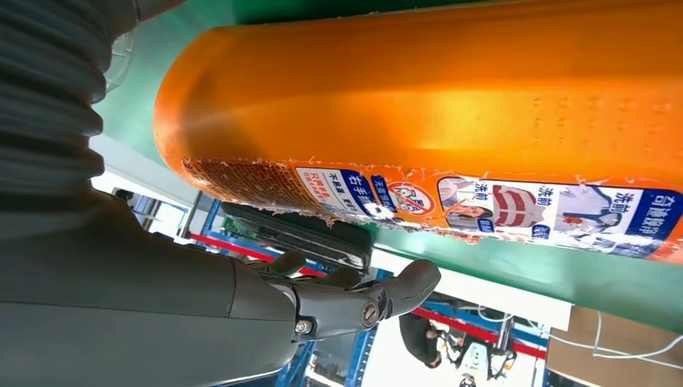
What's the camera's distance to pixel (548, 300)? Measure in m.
0.575 metres
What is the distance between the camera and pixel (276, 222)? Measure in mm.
557 millimetres
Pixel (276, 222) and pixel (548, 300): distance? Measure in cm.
46.9 centimetres
